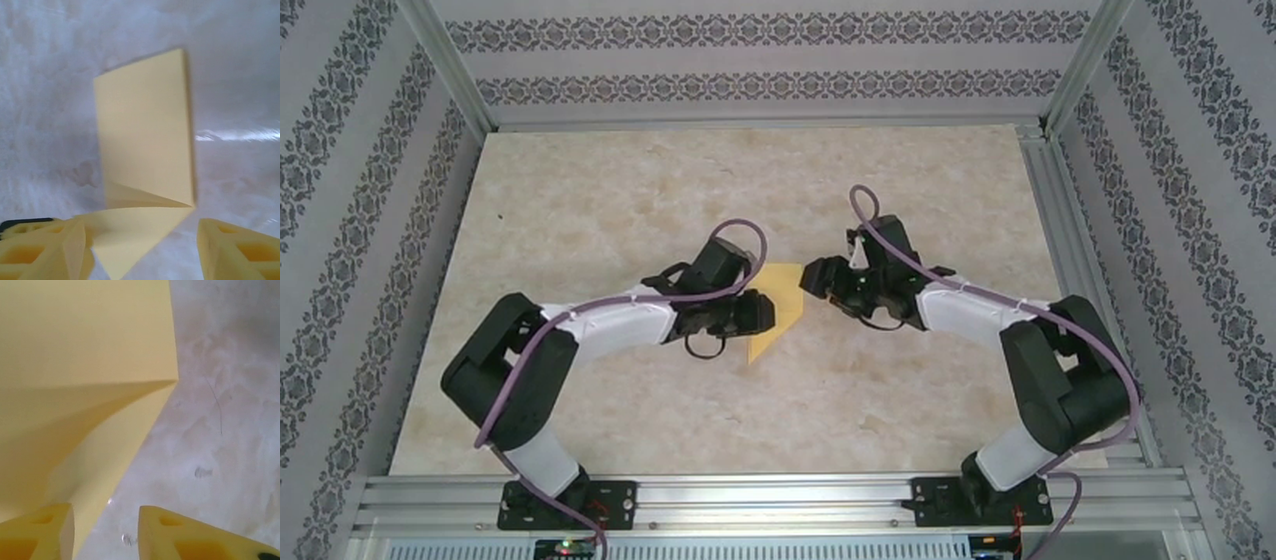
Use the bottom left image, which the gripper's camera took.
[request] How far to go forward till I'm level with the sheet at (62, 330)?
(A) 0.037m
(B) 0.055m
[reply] B
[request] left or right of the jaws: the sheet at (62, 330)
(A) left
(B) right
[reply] A
